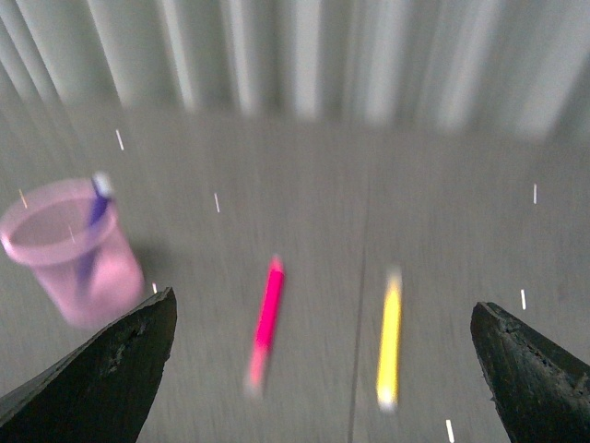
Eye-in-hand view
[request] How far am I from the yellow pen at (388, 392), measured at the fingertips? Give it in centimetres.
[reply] About 21.7cm.
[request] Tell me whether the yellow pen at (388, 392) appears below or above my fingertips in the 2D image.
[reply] Below.
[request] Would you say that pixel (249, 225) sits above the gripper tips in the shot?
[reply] Yes.
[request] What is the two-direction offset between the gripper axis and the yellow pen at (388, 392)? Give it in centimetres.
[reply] Right: 6.3cm, down: 18.1cm.
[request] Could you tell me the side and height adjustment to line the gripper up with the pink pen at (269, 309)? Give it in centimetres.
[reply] Left: 3.2cm, down: 16.2cm.
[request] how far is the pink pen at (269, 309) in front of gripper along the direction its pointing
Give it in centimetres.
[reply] About 17.4cm.
